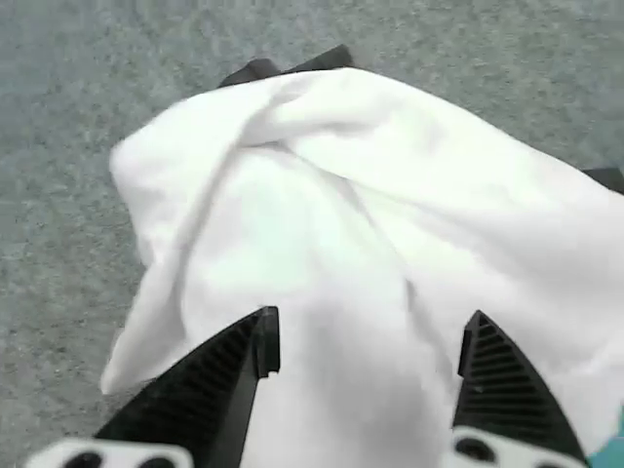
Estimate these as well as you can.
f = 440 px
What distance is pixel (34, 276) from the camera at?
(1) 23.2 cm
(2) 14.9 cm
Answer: 1
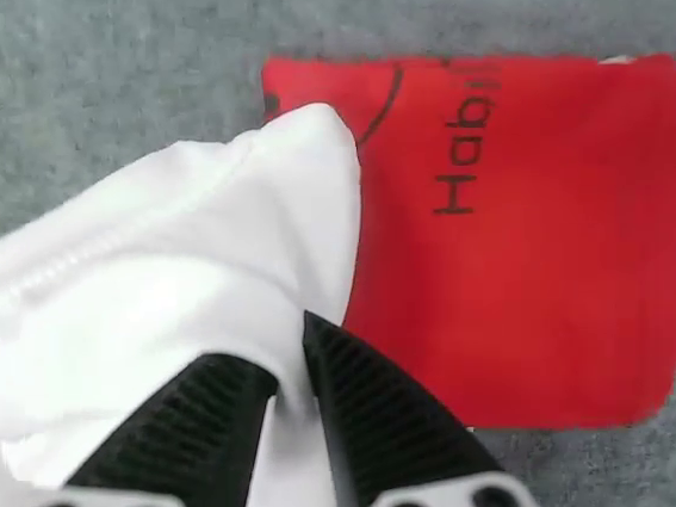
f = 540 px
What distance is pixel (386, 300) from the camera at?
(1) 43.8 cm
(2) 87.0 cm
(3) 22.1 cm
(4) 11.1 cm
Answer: 3
